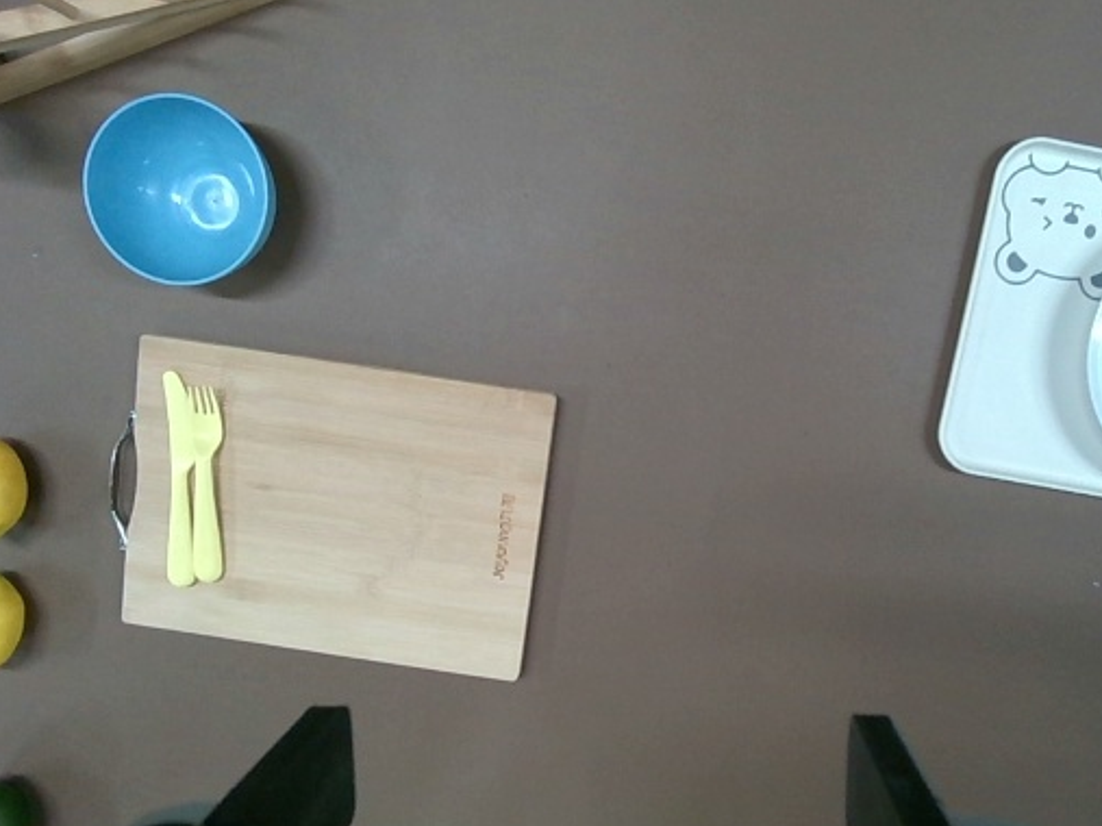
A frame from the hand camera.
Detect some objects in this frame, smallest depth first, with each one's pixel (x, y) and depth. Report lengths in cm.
- blue bowl: [177, 190]; 63.8 cm
- yellow fork: [207, 414]; 66.5 cm
- yellow knife: [181, 570]; 67.8 cm
- wooden cutting board: [390, 516]; 67.9 cm

